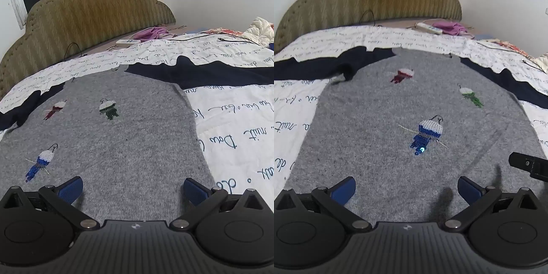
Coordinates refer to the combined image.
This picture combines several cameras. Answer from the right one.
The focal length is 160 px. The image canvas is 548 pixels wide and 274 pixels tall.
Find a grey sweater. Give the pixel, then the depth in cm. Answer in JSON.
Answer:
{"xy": [387, 130], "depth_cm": 20.9}

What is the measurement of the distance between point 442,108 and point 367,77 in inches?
6.25

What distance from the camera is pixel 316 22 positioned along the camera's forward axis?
1.960ft

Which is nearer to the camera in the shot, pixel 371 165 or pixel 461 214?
pixel 461 214

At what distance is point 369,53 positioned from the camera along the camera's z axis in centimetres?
36.0

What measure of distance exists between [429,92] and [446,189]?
0.181 m

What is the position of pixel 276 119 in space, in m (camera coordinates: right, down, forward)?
(-0.232, -0.031, 0.194)

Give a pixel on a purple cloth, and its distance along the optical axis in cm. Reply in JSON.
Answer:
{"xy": [448, 27], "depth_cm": 80.9}

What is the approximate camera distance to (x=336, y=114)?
216 mm

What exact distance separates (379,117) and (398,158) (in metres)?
0.073

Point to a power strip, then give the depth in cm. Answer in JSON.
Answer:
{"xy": [429, 28], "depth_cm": 76.2}

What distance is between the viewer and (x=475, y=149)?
0.675 ft

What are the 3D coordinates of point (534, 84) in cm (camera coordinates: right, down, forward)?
(46.9, -20.0, 43.0)

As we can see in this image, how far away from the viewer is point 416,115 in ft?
0.769

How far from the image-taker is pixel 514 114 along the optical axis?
0.908 ft

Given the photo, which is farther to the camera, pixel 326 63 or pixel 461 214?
pixel 326 63

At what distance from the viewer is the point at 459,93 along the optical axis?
0.950 ft

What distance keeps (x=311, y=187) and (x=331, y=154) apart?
0.049m

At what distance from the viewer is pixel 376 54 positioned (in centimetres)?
36.6

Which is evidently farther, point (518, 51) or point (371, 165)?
point (518, 51)
